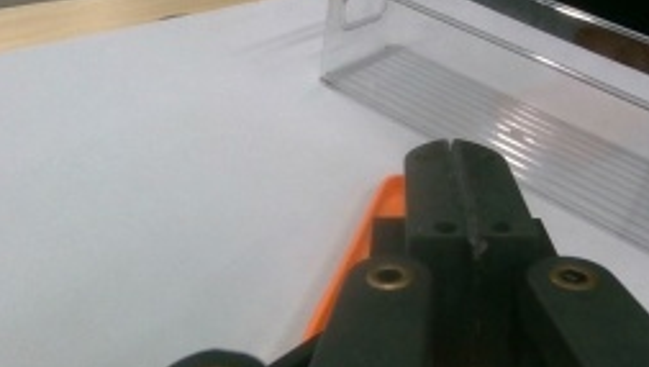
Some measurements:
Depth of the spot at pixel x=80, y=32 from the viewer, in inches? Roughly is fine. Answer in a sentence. The camera sees the spot at pixel x=80, y=32 at a depth of 16 in.
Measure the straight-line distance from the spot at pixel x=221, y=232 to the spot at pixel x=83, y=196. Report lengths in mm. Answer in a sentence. In the real scene, the spot at pixel x=221, y=232 and the spot at pixel x=83, y=196 are separated by 62 mm, point to point.
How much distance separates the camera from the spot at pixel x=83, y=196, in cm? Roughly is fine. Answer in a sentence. The spot at pixel x=83, y=196 appears at a camera distance of 25 cm.
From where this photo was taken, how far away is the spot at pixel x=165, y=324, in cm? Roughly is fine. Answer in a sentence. From where the picture was taken, the spot at pixel x=165, y=324 is about 21 cm away.
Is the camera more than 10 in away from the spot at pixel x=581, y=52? yes
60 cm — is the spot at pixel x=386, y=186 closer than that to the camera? yes
